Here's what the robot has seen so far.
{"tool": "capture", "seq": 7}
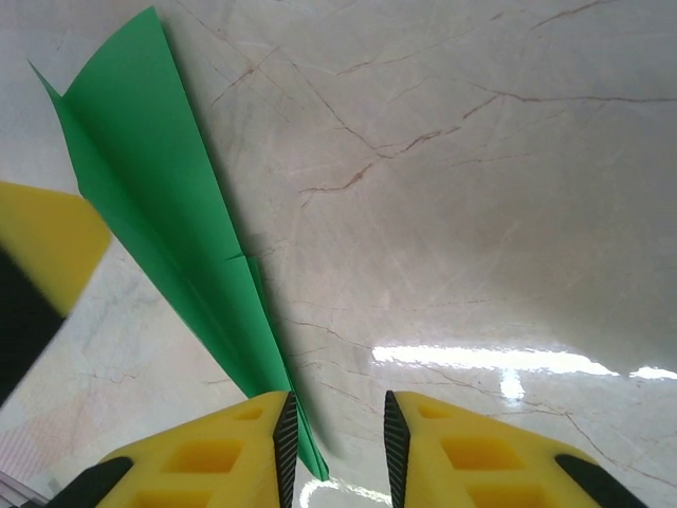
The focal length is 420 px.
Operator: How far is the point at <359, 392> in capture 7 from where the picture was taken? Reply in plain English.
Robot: I'd estimate 15.2 centimetres.
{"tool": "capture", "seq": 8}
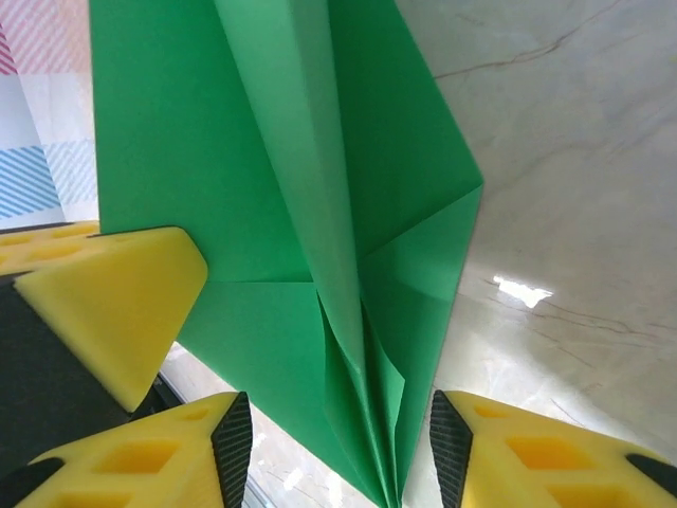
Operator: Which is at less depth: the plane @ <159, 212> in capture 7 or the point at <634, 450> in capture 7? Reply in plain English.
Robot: The point at <634, 450> in capture 7 is nearer.
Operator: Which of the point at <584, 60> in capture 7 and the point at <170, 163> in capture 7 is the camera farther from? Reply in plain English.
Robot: The point at <170, 163> in capture 7 is further away.
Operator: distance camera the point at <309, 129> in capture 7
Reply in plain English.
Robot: The point at <309, 129> in capture 7 sits about 13.4 centimetres away.
